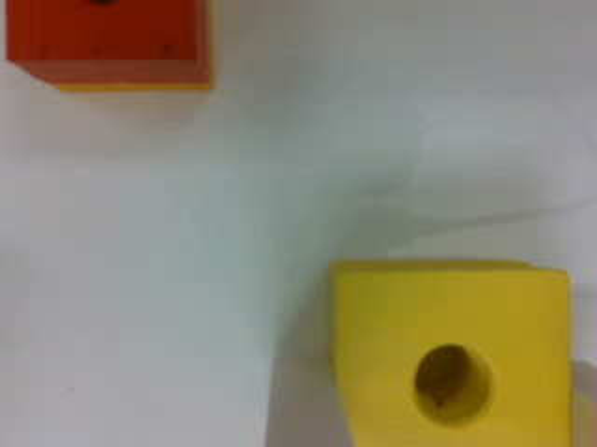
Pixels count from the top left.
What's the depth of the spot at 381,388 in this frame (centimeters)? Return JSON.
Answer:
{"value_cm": 12.3}
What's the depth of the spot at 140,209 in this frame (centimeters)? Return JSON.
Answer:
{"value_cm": 15.2}
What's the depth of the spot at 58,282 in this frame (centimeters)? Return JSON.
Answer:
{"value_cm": 15.1}
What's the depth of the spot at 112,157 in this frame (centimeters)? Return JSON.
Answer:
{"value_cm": 15.1}
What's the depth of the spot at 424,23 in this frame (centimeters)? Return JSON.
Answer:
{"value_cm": 15.4}
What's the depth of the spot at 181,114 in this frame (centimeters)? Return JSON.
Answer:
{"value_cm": 15.2}
